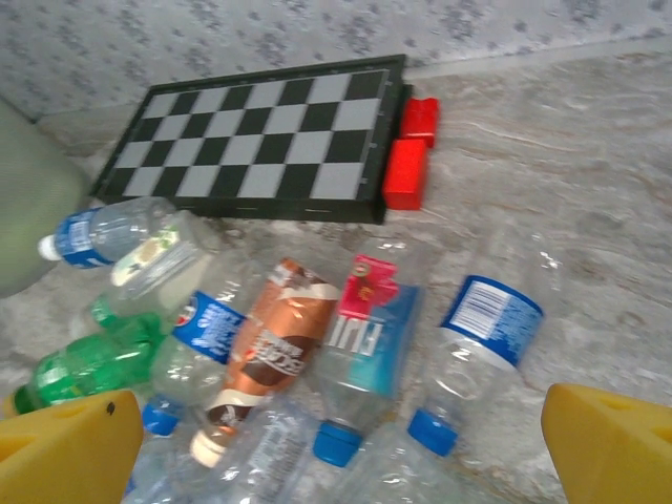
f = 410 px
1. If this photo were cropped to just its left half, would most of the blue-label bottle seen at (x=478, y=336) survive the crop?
No.
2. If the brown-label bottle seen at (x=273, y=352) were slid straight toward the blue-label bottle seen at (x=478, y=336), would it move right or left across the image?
Right.
